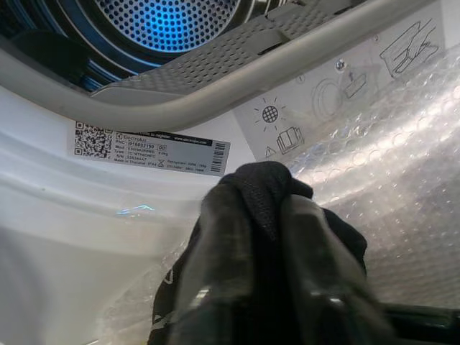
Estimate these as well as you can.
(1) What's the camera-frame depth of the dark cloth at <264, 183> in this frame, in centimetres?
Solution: 8.8
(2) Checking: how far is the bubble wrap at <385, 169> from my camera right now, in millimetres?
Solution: 168
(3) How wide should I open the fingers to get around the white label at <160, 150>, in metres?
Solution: 0.020
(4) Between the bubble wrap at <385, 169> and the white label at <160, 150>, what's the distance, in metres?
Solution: 0.131
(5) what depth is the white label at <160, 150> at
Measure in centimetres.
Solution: 16.4
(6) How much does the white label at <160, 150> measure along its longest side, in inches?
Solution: 3.4
